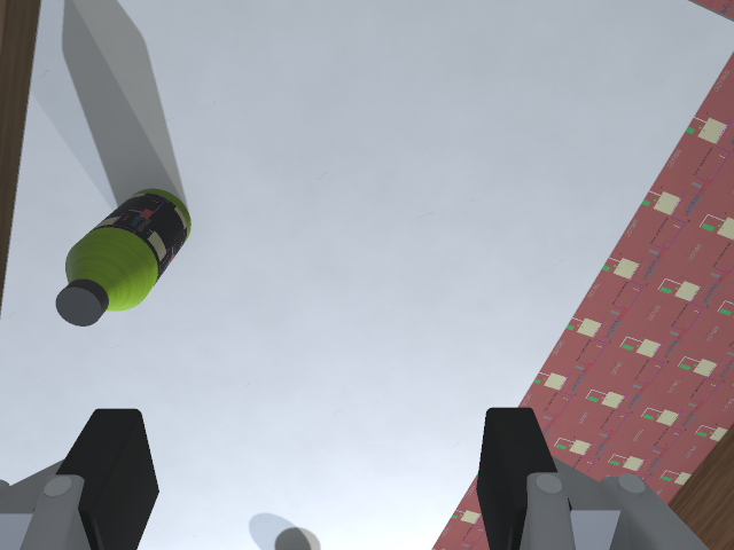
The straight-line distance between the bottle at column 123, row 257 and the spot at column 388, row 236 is 239 mm.
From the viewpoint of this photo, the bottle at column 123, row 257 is 416 mm away.
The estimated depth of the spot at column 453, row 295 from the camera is 579 mm.
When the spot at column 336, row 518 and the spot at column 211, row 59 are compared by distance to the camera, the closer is the spot at column 211, row 59.
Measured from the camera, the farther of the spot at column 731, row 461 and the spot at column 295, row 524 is the spot at column 731, row 461.
